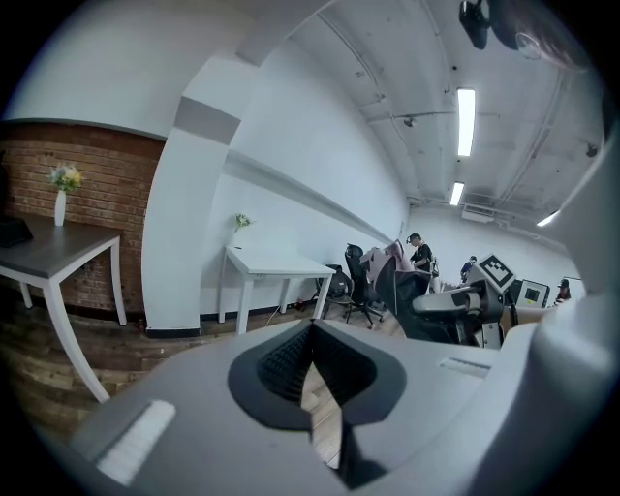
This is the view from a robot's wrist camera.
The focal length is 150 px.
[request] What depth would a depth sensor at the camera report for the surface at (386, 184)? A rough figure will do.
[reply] Estimated at 2.7 m.
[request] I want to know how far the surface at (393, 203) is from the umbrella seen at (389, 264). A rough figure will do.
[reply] The distance is about 3.7 m.
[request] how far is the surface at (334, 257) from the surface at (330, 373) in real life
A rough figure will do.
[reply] My estimate is 2.1 m.
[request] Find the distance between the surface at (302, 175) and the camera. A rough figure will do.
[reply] The surface at (302, 175) sits about 1.3 m away.
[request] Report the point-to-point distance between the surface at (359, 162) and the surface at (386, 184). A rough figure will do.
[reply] My estimate is 1.1 m.
